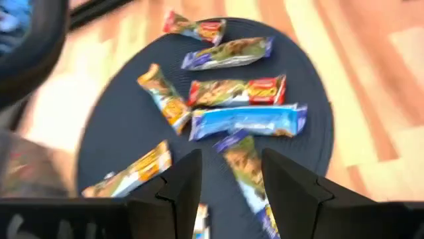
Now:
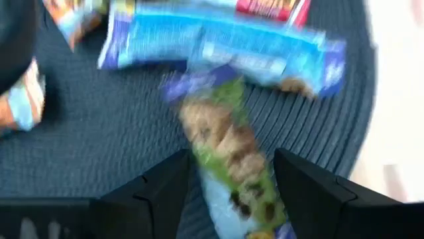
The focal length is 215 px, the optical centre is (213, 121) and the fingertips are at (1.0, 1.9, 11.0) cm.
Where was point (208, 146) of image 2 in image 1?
[240, 168]
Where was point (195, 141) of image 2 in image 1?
[234, 167]
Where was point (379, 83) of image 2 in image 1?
[336, 121]
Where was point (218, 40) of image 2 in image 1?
[241, 118]
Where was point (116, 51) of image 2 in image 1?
[197, 131]
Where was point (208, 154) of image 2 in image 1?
[240, 172]
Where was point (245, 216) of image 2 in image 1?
[263, 199]
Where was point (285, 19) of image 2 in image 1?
[273, 101]
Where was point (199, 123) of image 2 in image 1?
[234, 159]
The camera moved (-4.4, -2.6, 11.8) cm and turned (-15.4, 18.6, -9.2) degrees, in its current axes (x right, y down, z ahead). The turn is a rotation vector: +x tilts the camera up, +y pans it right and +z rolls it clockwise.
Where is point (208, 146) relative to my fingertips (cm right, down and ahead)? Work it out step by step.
In image 1: (240, 168)
Lens distortion: small
With the camera's turn undone = (240, 168) rotated by (15.4, -18.6, 9.2) degrees = (166, 107)
Parallax in x = 166 - 208 = -42 px
Pixels from centre = 166 - 213 = -47 px
Depth = (focal length * move right - pixels from centre * move ahead) / parallax = (215 * (-4.4) - (-47) * 11.8) / (-42) = (-946 - (-554.6)) / (-42) = -391.4 / (-42) = 9.3 cm
Right of the camera = (x - centre x) * depth / focal length = (208 - 213) * 9.3 / 215 = -0.2 cm
Down from the camera = (y - centre y) * depth / focal length = (146 - 121) * 9.3 / 215 = 1.1 cm
Offset = (right, down, depth) - fingertips = (-0.2, 1.1, 9.3) - (1.0, 1.9, 11.0) = (-1.2, -0.8, -1.7) cm
Between the fingers? maybe
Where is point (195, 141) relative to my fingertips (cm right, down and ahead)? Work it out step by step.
In image 1: (234, 167)
Lens distortion: small
With the camera's turn undone = (234, 167) rotated by (15.4, -18.6, 9.2) degrees = (160, 106)
Parallax in x = 160 - 195 = -35 px
Pixels from centre = 160 - 213 = -53 px
Depth = (focal length * move right - pixels from centre * move ahead) / parallax = (215 * (-4.4) - (-53) * 11.8) / (-35) = (-946 - (-625.4)) / (-35) = -320.6 / (-35) = 9.2 cm
Right of the camera = (x - centre x) * depth / focal length = (195 - 213) * 9.2 / 215 = -0.8 cm
Down from the camera = (y - centre y) * depth / focal length = (141 - 121) * 9.2 / 215 = 0.9 cm
Offset = (right, down, depth) - fingertips = (-0.8, 0.9, 9.2) - (1.0, 1.9, 11.0) = (-1.8, -1.0, -1.8) cm
Between the fingers? maybe
